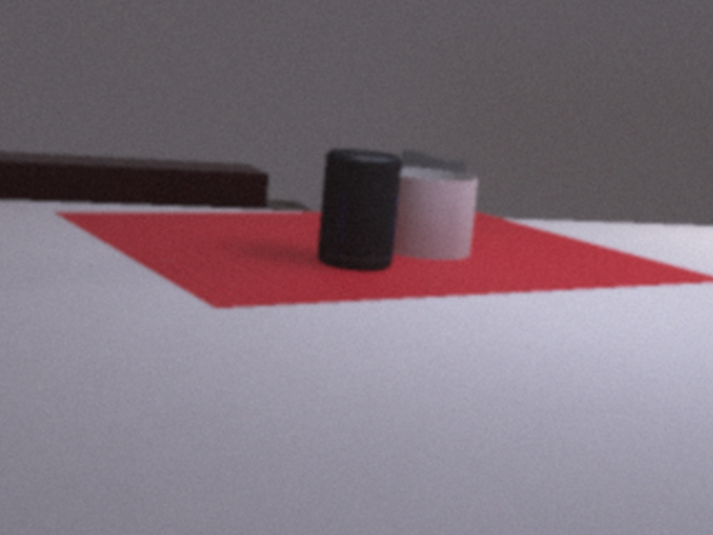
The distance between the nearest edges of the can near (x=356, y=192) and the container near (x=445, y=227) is 2 inches.
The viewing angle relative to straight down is 79 degrees.
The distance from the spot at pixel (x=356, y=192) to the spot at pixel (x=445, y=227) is 6 inches.
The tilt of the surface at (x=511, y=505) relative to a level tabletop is 0 degrees.
